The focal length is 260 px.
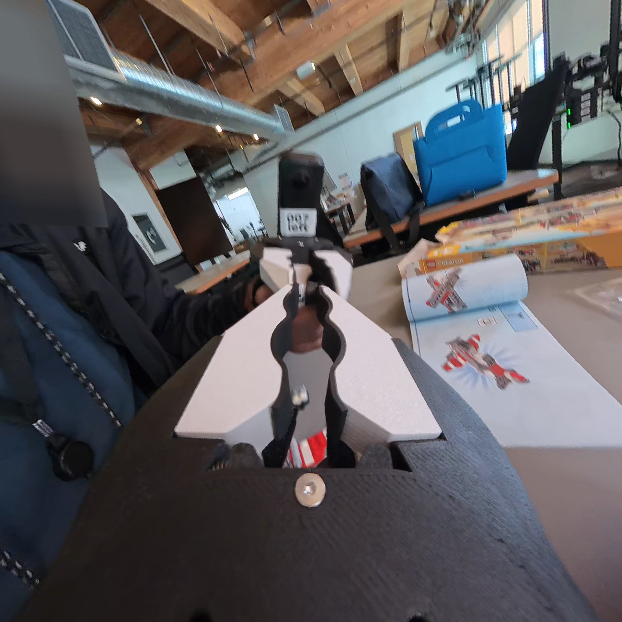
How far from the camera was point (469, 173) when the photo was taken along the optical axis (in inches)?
39.44

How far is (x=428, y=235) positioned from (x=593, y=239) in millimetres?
830

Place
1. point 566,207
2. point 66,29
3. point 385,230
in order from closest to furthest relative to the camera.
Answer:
1. point 566,207
2. point 385,230
3. point 66,29

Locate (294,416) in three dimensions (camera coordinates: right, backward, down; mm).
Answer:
(-18, -282, 114)

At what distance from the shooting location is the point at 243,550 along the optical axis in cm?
4.3

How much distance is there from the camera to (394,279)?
52.8 cm

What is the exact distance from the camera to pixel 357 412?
6.9 cm

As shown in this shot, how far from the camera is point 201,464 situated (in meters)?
0.058

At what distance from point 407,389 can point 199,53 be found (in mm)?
5251

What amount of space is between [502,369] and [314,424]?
0.184 metres

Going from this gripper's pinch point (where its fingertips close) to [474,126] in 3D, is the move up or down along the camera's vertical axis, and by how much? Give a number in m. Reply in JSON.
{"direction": "up", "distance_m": 0.644}

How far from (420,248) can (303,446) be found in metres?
0.482

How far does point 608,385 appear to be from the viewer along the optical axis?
193mm

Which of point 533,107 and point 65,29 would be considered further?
point 65,29

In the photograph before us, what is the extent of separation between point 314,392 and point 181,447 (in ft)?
0.845

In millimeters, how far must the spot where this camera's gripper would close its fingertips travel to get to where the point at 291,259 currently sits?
76

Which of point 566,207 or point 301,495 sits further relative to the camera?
point 566,207

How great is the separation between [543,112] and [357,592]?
1592 millimetres

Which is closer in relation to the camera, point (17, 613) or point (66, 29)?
point (17, 613)

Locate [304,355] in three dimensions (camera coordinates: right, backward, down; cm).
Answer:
(-1.0, -39.0, 6.7)

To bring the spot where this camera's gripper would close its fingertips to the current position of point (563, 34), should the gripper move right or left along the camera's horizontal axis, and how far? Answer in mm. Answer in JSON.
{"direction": "right", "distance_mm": 2756}

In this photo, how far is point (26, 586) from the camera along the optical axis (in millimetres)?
203

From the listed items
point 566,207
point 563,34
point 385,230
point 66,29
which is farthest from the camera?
point 563,34

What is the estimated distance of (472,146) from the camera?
959mm

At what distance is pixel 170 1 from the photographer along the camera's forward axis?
2.560 metres

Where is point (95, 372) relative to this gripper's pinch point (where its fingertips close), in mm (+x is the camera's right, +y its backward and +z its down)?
(-231, -128, 81)

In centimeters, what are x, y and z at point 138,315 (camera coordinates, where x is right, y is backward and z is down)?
(-25.0, -38.0, 0.6)
